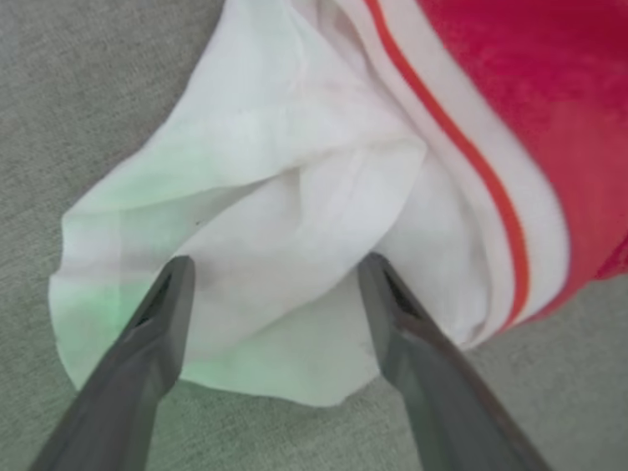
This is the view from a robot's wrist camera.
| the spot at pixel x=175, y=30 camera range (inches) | 4.4 |
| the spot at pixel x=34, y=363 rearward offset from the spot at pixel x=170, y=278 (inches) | 0.9 |
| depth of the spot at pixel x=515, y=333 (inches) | 5.1 |
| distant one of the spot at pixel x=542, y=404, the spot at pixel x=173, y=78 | spot at pixel x=542, y=404 |
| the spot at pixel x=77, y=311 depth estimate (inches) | 4.0 |
